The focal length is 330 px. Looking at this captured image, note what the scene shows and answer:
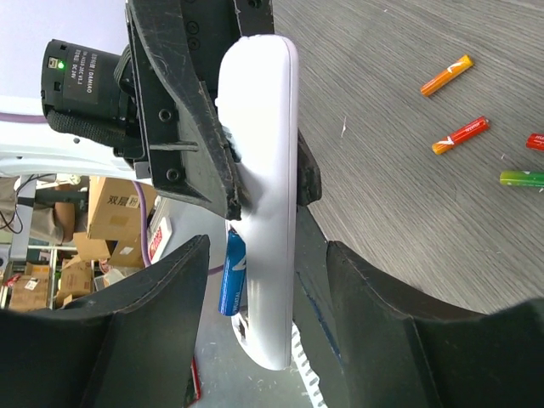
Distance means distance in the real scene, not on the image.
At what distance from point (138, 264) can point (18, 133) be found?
10.132 ft

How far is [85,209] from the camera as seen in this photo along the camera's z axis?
4.369 feet

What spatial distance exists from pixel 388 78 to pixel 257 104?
10.52 inches

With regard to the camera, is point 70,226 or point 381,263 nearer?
point 381,263

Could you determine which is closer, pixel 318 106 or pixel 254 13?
pixel 254 13

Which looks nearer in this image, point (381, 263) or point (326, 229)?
point (381, 263)

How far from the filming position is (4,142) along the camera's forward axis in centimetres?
29.3

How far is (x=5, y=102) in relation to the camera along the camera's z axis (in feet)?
0.957

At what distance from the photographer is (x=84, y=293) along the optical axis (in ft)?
11.468

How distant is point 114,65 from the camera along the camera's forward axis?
0.739 feet

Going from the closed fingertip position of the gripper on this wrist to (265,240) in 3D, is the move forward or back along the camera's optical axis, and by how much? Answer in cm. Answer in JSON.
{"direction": "back", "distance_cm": 2.4}

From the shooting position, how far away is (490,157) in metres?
0.245

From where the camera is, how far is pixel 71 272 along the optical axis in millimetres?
3560

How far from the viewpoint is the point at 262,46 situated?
0.344 feet

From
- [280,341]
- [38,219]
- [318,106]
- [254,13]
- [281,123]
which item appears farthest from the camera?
[38,219]

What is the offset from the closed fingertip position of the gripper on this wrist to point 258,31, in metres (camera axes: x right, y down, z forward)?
(-0.004, -0.104, 0.016)

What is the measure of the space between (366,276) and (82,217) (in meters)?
1.534

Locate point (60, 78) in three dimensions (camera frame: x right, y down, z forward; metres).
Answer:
(-0.139, -0.082, 0.216)

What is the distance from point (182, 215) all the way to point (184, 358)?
2.175 ft

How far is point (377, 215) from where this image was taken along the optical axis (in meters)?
0.322

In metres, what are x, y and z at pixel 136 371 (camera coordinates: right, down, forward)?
(-0.029, 0.035, 0.070)

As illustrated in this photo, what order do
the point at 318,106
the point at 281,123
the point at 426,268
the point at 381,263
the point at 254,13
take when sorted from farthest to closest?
the point at 318,106
the point at 381,263
the point at 426,268
the point at 254,13
the point at 281,123

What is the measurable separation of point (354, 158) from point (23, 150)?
1.061 feet

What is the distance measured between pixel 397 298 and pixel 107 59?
0.236m

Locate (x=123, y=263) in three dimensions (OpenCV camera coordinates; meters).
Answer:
(-1.385, 0.549, 3.067)

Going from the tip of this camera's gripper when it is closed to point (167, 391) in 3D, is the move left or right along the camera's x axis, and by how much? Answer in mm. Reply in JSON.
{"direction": "left", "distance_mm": 26}

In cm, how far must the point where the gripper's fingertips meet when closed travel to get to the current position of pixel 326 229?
23.6
